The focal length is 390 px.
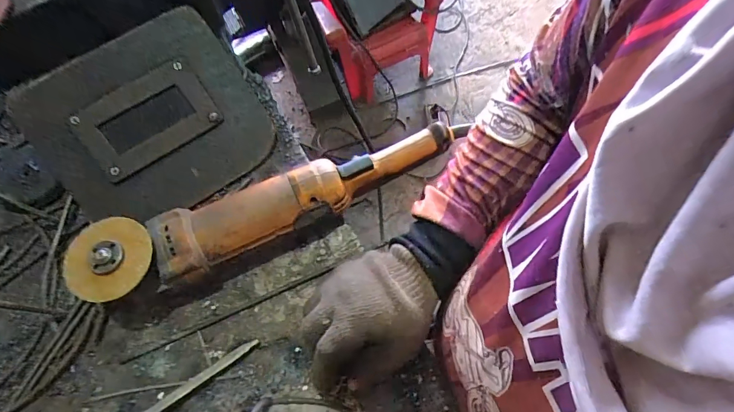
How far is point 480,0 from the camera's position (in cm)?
188.4

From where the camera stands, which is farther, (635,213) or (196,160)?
(196,160)

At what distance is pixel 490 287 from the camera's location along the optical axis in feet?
0.923

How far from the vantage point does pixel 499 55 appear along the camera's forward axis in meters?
1.698

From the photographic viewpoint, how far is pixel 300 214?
0.380m

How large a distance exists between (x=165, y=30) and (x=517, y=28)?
70.33 inches

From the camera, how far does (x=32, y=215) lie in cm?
44.7

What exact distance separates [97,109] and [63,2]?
0.107 m

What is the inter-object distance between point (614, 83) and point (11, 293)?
0.577 metres

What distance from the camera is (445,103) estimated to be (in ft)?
5.279

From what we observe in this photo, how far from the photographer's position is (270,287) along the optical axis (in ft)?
1.353

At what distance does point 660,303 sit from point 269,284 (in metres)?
0.340

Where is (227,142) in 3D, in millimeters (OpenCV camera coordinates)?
(-160, -72, 451)

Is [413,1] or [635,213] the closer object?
[635,213]

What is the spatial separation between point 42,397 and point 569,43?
56.0cm

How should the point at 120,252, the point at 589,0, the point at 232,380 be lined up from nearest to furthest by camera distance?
the point at 589,0
the point at 120,252
the point at 232,380

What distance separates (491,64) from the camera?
5.555 ft

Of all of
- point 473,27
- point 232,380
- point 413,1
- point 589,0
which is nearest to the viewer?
point 589,0

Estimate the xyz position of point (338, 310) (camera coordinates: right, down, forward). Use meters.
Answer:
(-0.024, 0.088, 0.333)

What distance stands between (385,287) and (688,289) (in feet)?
0.710

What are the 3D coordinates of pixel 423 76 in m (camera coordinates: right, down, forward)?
(0.239, -0.547, 1.663)

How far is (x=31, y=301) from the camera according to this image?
1.365 ft

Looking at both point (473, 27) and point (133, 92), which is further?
point (473, 27)
